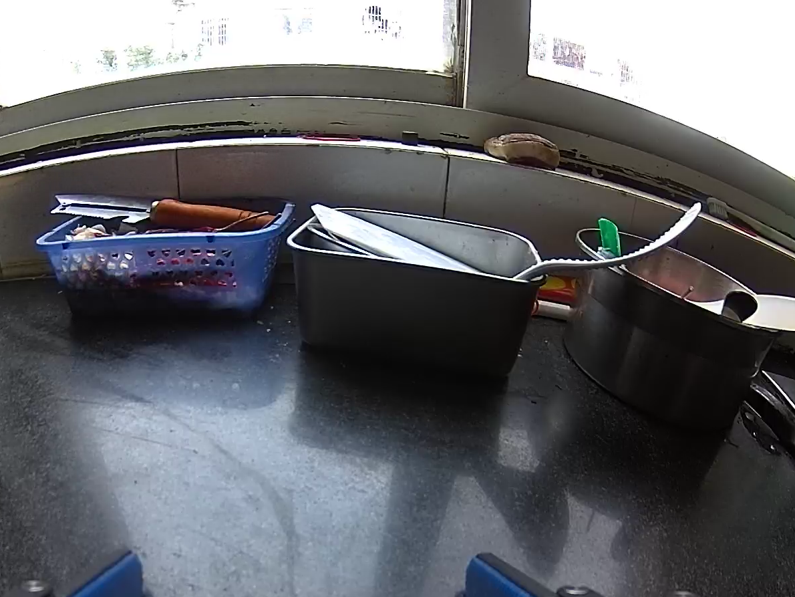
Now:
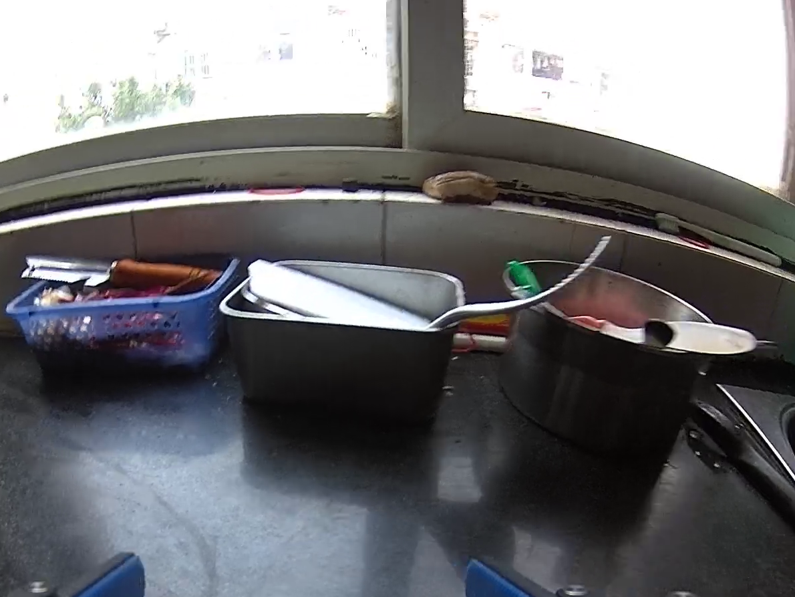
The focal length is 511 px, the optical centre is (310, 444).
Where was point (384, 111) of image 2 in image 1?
[442, 70]
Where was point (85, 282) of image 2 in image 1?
[123, 219]
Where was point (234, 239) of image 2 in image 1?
[287, 185]
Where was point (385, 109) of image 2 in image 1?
[443, 68]
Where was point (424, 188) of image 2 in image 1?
[486, 148]
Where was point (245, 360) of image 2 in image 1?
[308, 302]
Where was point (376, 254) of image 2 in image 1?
[437, 210]
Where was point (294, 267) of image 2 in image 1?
[354, 215]
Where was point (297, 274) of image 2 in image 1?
[359, 221]
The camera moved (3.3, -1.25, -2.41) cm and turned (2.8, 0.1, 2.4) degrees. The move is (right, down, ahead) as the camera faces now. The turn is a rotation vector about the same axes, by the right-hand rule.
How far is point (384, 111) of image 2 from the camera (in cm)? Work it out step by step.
In image 1: (442, 70)
Lens distortion: too large to triangulate
Estimated depth ≈ 38.5 cm
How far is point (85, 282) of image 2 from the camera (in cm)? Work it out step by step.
In image 1: (123, 219)
Lens distortion: too large to triangulate
Estimated depth ≈ 35.6 cm
